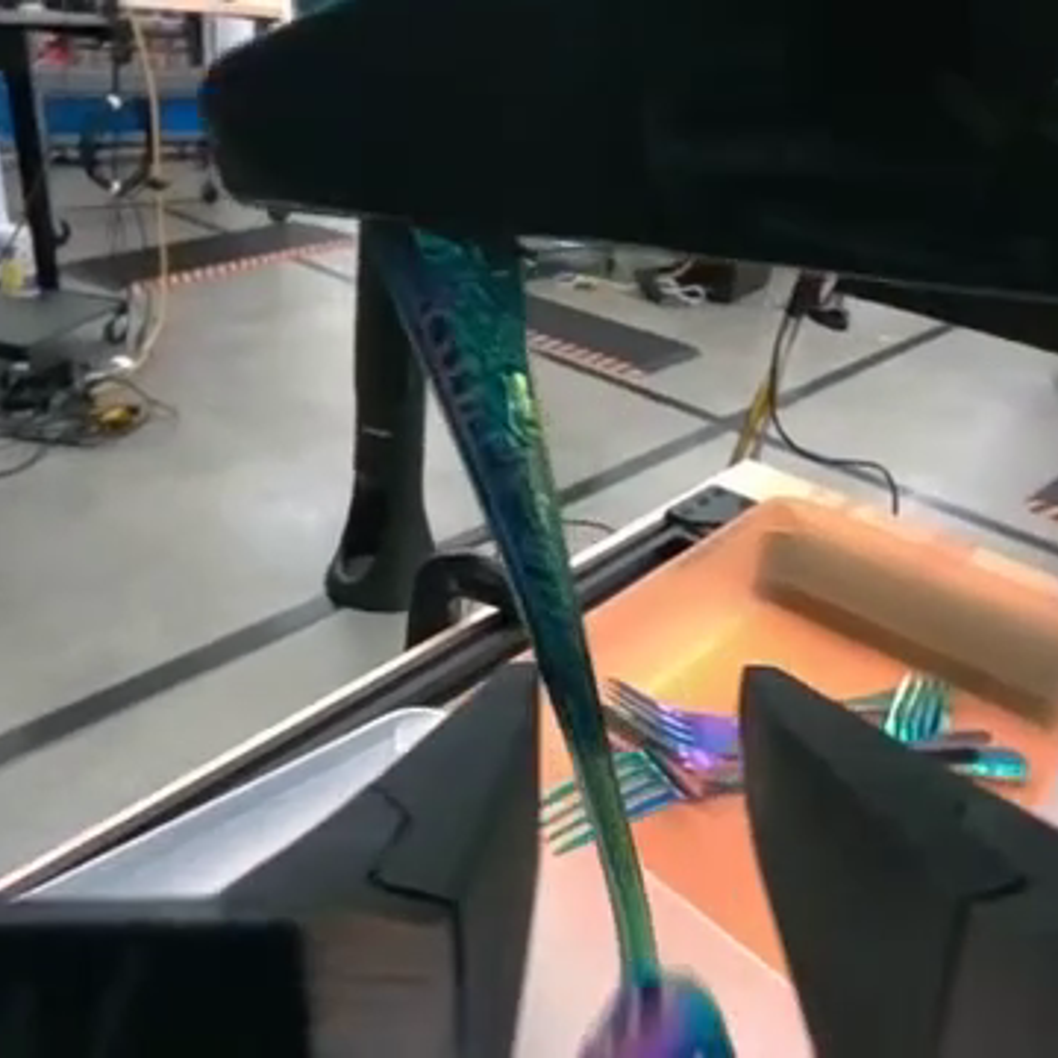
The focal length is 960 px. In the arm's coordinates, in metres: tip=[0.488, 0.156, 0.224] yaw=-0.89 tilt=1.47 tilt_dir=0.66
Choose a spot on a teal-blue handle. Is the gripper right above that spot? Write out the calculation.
Teal-blue handle: pixel (524, 504)
Going straight down, the gripper lands at: (645, 703)
Offset right in the image: about -0.016 m
Offset up in the image: about 0.000 m
Image right, in the arm's axes = (cos(yaw), sin(yaw)) = (cos(-0.89), sin(-0.89)) = (0.629, -0.777)
Image up, in the arm's axes = (-sin(yaw), cos(yaw)) = (0.777, 0.629)
Move = offset right * image right + offset up * image up = -0.016 * (0.629, -0.777) + 0.000 * (0.777, 0.629) = (-0.010, 0.012) m
New position = tip + move = (0.488, 0.156) + (-0.010, 0.012) = (0.478, 0.168) m
Length of the move = sqrt((-0.010)^2 + 0.012^2) = 0.016 m
Lined up (within 0.02 m)? 0.016 < 0.02, so yes
